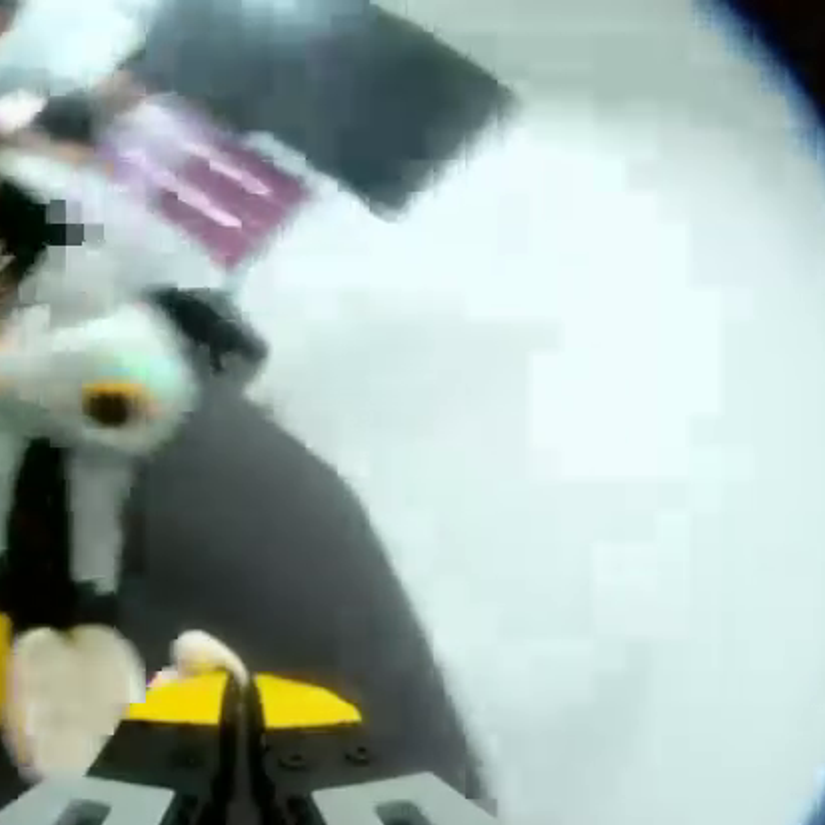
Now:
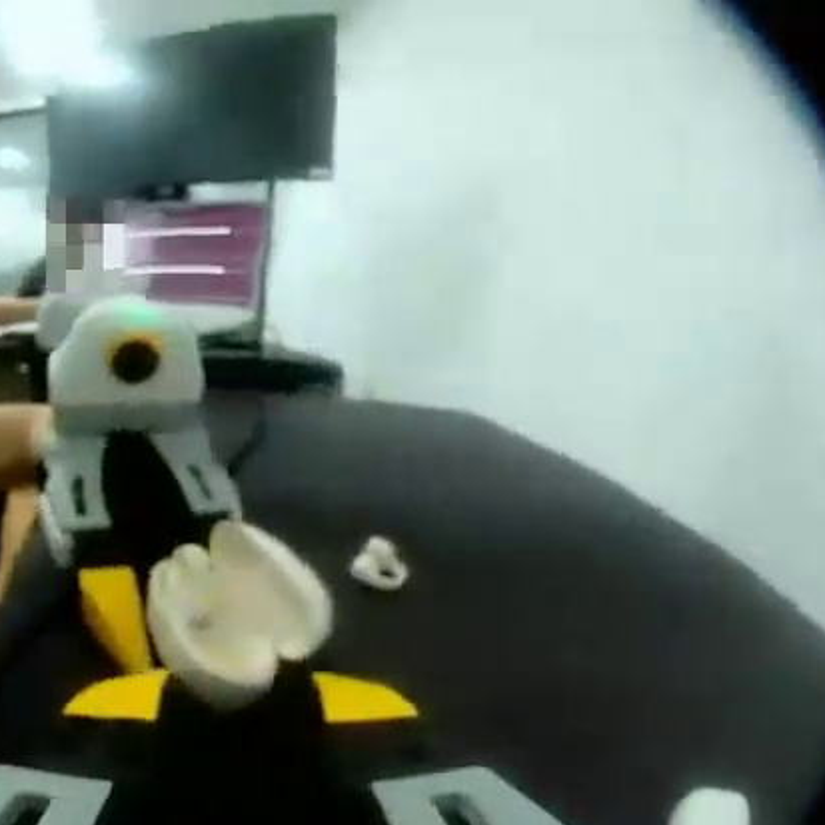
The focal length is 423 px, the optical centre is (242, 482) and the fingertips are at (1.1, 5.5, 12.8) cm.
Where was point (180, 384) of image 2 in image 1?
[139, 444]
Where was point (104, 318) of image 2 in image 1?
[111, 361]
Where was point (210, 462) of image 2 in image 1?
[110, 519]
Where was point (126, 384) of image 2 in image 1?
[89, 420]
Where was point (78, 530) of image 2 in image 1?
out of view
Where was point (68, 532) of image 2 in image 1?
out of view
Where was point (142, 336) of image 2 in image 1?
[136, 394]
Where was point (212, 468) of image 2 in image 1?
[109, 530]
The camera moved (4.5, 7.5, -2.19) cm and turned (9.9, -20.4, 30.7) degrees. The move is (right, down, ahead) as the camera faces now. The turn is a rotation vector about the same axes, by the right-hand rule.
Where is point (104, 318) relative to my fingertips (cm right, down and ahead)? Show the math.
Same point in image 1: (111, 361)
Lens distortion: too large to triangulate
Depth: about 17.3 cm
Right of the camera: about -6.2 cm
Down from the camera: about -7.4 cm
From the fingertips = (right, down, depth) - fingertips = (-6.2, -7.4, 17.3) - (1.1, 5.5, 12.8) = (-7.3, -12.9, 4.5) cm
Would the fingertips close on that exact spot? no
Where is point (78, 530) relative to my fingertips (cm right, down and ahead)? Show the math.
Same point in image 1: out of view, so can't triangulate
Depth: about 16.5 cm
Right of the camera: about -6.8 cm
Down from the camera: about 2.0 cm
From the fingertips = (right, down, depth) - fingertips = (-6.8, 2.0, 16.5) - (1.1, 5.5, 12.8) = (-7.9, -3.5, 3.7) cm
Would the fingertips close on that exact spot? no
